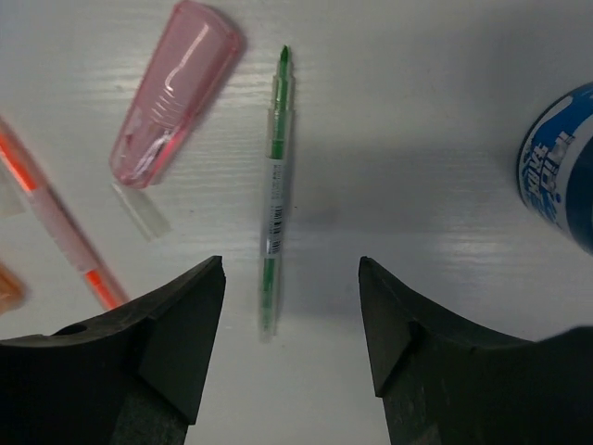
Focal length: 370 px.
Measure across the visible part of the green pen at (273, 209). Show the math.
True size ≈ 14.7 cm
Endpoints: (265, 339), (285, 46)
Size in pixels = √((285 − 265)² + (339 − 46)²) = 294 px
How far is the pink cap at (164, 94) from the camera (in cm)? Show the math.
True size ≈ 2.7 cm
Endpoints: (141, 84), (202, 111)
Size in pixels = √((202 − 141)² + (111 − 84)²) = 67 px
Distance from the camera = focal length × true size ÷ size in pixels = 370 × 2.7 ÷ 67 = 14.9 cm
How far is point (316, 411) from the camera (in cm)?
21.7
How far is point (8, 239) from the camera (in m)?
0.19
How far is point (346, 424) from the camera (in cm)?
21.9
